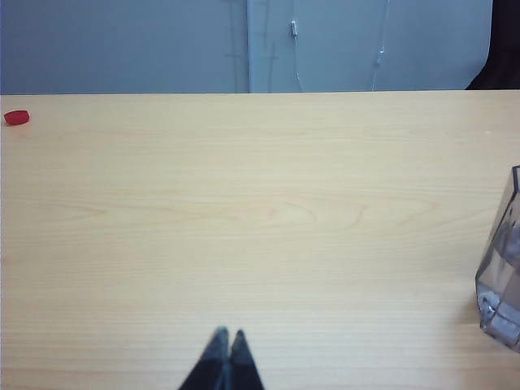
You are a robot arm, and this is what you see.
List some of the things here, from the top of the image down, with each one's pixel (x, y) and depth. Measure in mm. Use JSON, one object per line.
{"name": "red bottle cap", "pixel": [15, 117], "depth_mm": 567}
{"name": "clear glass cup", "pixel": [497, 278], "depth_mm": 223}

